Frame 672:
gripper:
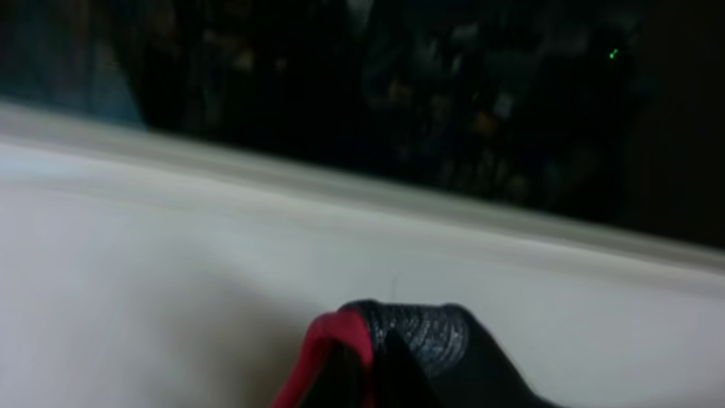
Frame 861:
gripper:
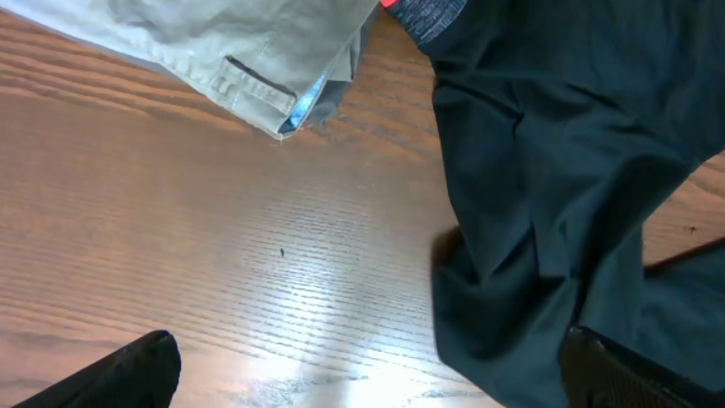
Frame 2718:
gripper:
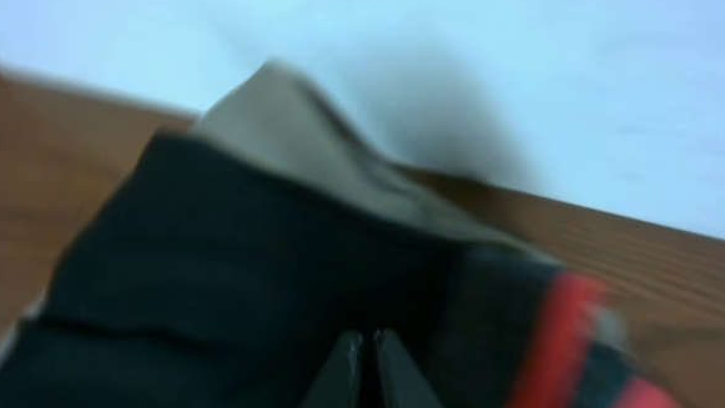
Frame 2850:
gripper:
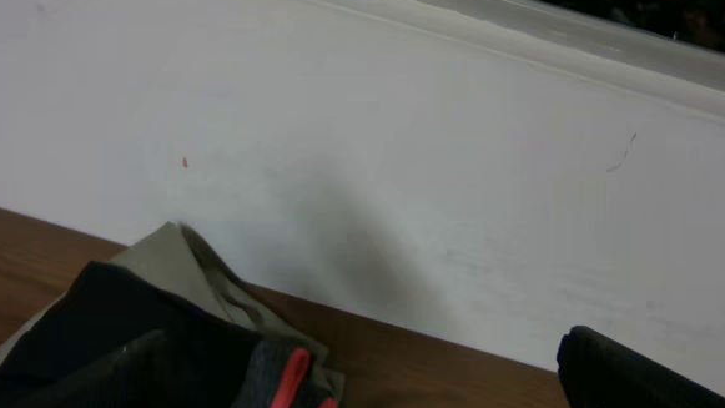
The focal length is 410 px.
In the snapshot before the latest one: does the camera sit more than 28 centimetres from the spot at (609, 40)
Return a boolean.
False
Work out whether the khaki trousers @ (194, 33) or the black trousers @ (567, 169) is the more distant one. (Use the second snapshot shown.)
The black trousers
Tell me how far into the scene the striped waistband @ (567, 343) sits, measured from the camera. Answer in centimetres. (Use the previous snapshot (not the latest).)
14.1 centimetres
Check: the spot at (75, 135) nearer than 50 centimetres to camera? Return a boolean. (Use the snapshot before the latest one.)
True
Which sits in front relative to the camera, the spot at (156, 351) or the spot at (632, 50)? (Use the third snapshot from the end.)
The spot at (156, 351)
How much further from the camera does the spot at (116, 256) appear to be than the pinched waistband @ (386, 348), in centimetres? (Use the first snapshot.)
20.3 centimetres
